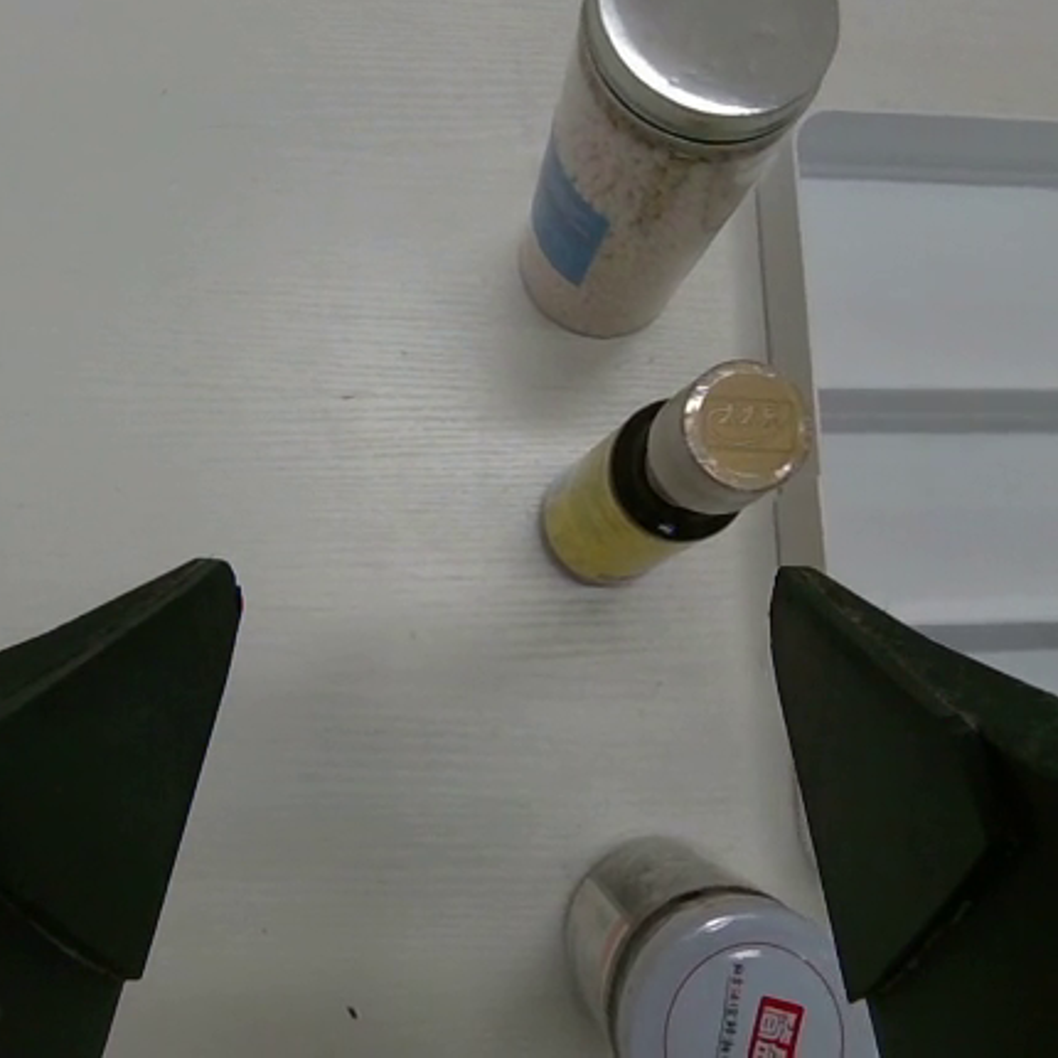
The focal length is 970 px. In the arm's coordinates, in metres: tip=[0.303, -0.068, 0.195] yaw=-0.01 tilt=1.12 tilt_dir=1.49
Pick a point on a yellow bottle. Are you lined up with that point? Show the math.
Yellow bottle: pixel (658, 485)
Spot straight below the gripper: (435, 646)
Gap right in the image ≈ 0.043 m
Gap up in the image ≈ 0.029 m
Image right, in the arm's axes = (cos(yaw), sin(yaw)) = (cos(-0.01), sin(-0.01)) = (1.000, -0.010)
Image up, in the arm's axes = (-sin(yaw), cos(yaw)) = (0.010, 1.000)
Move = gap right · image right + gap up · image up = 0.043 · (1.000, -0.010) + 0.029 · (0.010, 1.000) = (0.043, 0.029) m
Goal = tip + move = (0.303, -0.068) + (0.043, 0.029) = (0.346, -0.039) m
Distance to move = √(0.043² + 0.029²) = 0.052 m
Lined up (within 0.02 m)? 0.052 ≥ 0.02, so no
